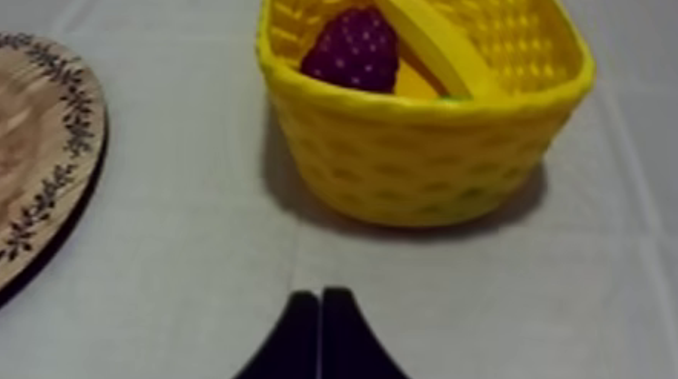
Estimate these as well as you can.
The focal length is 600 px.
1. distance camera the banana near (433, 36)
Looks like 40.9 cm.
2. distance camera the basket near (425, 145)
Looks like 27.0 cm.
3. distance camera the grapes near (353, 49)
Looks like 37.2 cm.
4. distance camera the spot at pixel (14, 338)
Looks like 27.0 cm.
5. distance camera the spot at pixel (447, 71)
Looks like 39.8 cm.
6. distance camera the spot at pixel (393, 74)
Looks like 38.4 cm.
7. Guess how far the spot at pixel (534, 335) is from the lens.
Somewhere near 29.4 cm.
